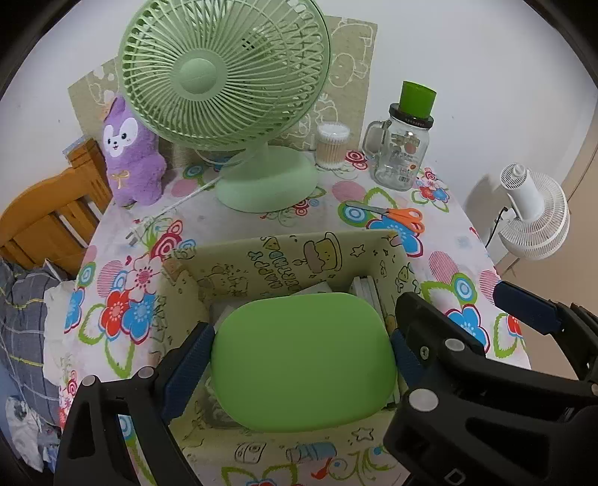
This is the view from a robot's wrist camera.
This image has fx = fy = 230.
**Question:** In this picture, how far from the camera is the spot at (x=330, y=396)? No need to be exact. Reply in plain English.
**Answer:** 9 centimeters.

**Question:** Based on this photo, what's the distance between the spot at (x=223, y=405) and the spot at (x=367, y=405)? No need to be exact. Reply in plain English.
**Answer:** 7 centimeters or so.

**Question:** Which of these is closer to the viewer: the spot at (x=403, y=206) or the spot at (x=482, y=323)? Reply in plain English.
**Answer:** The spot at (x=482, y=323), it seems.

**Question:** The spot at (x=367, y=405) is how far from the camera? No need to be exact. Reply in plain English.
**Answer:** 9 centimeters or so.

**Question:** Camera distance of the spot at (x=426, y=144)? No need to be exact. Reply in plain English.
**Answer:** The depth is 29 centimeters.

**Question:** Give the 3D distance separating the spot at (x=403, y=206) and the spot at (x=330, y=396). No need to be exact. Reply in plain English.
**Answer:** roughly 33 centimeters

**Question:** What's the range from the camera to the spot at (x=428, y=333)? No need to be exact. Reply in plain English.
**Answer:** 7 centimeters from the camera.

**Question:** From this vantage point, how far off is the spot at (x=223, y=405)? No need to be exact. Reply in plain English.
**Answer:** Somewhere near 9 centimeters.

